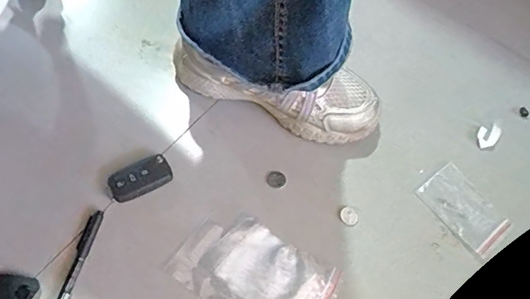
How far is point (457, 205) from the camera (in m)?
0.46
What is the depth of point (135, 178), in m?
0.45
